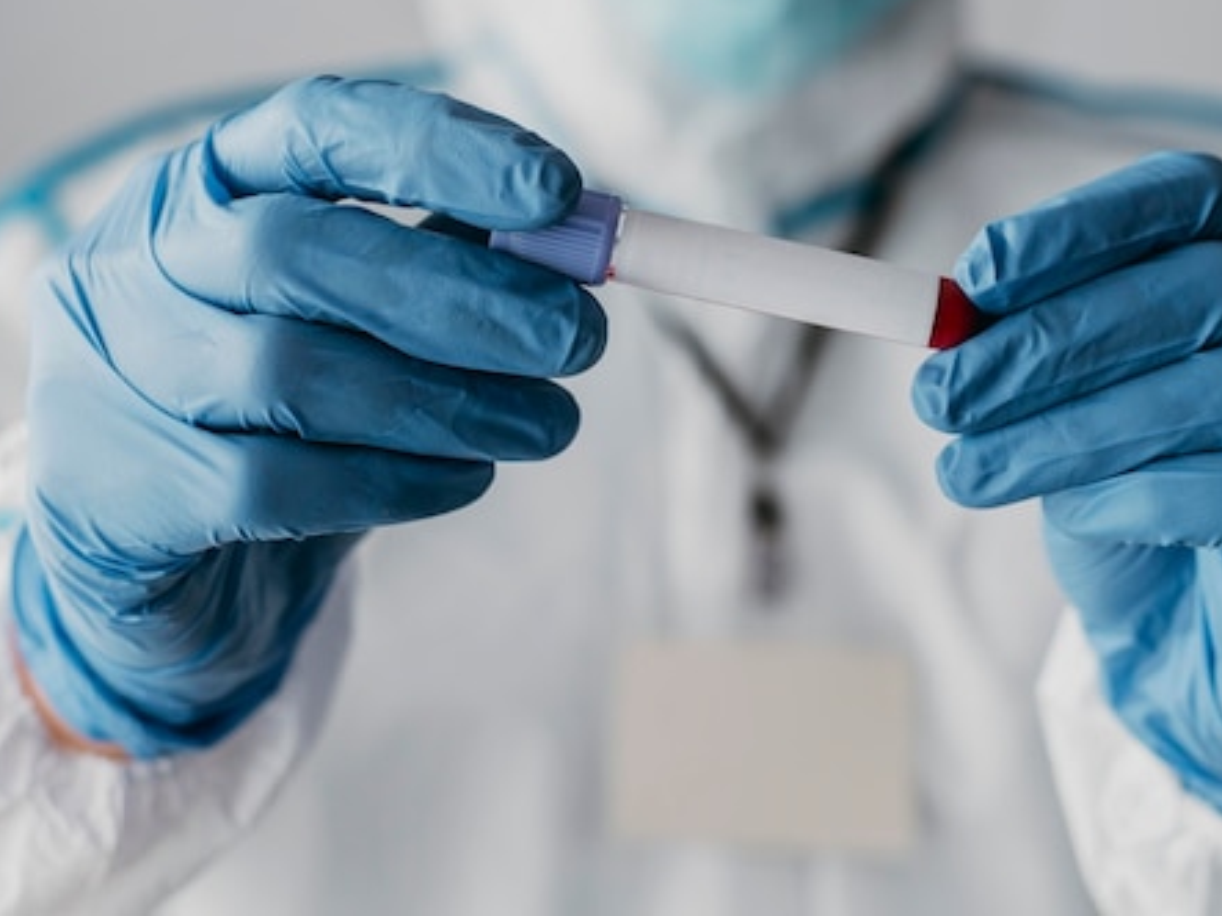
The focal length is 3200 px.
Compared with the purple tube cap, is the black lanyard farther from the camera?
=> yes
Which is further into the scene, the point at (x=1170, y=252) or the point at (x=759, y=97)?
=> point at (x=759, y=97)
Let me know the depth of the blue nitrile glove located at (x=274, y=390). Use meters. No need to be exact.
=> 0.69
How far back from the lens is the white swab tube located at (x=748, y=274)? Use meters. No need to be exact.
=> 0.67
